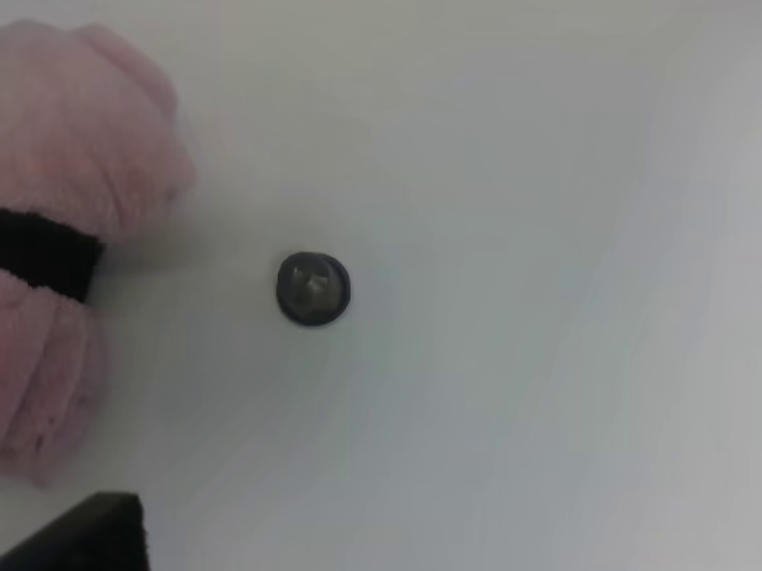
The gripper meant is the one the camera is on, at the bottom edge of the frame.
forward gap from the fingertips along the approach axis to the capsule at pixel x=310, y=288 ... 27.6 centimeters
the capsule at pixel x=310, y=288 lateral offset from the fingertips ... Left by 6.5 centimeters
